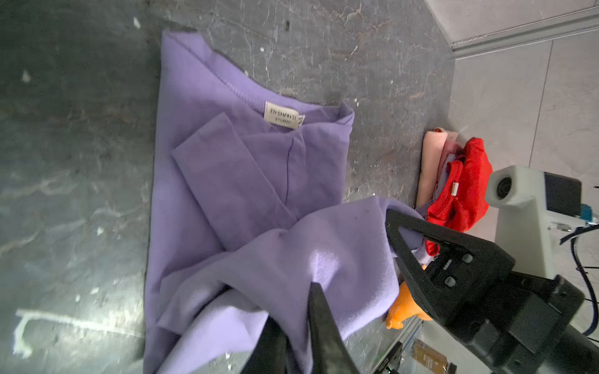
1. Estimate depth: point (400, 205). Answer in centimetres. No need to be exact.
Approximately 19 centimetres.
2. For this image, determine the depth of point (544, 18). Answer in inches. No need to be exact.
That's 18 inches.
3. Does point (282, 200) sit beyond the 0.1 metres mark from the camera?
Yep.
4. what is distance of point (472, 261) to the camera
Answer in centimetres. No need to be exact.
Maybe 15 centimetres.
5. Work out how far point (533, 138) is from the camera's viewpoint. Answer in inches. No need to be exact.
I'd estimate 20 inches.
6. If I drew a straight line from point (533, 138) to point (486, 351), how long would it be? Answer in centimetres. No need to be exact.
It's about 64 centimetres.
